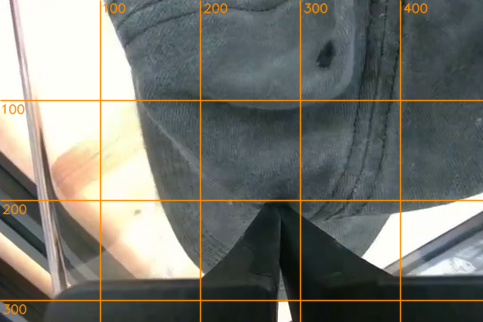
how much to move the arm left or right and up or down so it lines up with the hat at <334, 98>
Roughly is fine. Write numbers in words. right by two centimetres / up by four centimetres
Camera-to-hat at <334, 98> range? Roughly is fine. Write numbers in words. eleven centimetres
